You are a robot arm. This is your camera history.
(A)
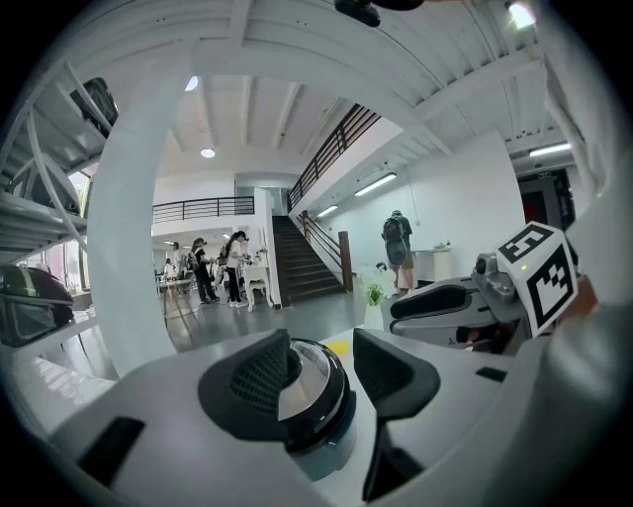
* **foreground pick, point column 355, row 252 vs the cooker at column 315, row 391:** the cooker at column 315, row 391
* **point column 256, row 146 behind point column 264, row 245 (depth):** 3.08 m
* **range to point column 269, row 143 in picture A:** 5.77 m
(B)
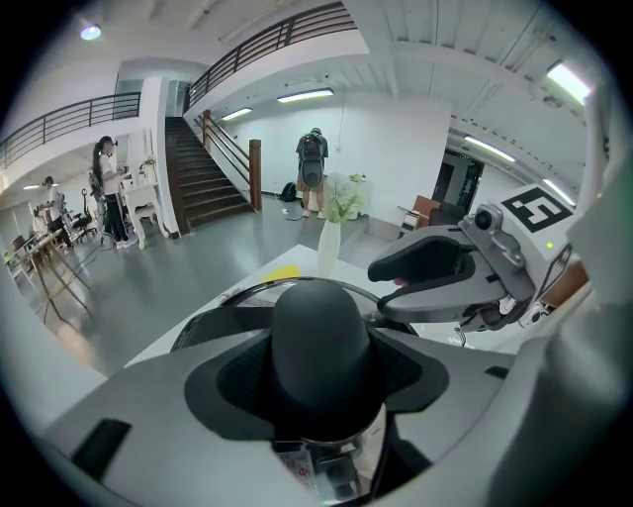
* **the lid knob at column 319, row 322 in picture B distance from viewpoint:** 0.10 m
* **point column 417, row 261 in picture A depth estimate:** 2.74 m
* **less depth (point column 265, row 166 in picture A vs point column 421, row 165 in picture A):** point column 421, row 165 in picture A
